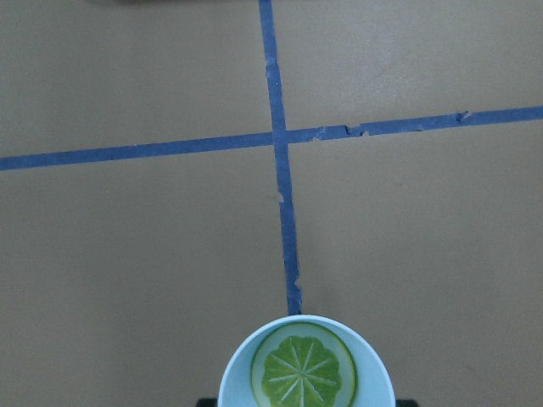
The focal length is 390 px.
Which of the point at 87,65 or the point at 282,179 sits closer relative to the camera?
the point at 282,179

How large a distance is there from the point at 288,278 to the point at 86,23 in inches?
9.89

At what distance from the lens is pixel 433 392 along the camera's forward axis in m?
0.245

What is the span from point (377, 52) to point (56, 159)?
0.249 metres

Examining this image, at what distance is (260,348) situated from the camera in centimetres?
23.1

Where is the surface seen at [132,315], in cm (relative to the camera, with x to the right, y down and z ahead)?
(-9.4, 7.6, 26.3)

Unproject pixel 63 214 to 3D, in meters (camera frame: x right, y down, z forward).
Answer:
(-0.148, 0.009, 0.278)

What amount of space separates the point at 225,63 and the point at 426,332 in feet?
0.773

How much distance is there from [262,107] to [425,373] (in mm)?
210

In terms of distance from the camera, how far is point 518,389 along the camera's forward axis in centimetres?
24.3

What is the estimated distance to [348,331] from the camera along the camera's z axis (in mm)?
181

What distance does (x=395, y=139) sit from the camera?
278 mm

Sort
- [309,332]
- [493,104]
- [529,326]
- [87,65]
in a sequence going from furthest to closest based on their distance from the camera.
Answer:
[87,65]
[493,104]
[529,326]
[309,332]

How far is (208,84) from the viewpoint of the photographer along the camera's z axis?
0.292 m

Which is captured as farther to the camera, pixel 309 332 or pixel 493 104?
pixel 493 104

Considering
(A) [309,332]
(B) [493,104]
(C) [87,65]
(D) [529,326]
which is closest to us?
(A) [309,332]

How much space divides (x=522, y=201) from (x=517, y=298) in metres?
0.065

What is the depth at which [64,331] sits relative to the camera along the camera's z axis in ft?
0.863

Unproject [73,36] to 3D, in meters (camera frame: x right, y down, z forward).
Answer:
(-0.155, -0.130, 0.305)

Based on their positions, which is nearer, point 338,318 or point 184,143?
point 338,318

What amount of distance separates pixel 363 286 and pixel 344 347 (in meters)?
0.047

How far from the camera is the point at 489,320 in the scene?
0.252m

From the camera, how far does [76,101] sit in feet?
0.965
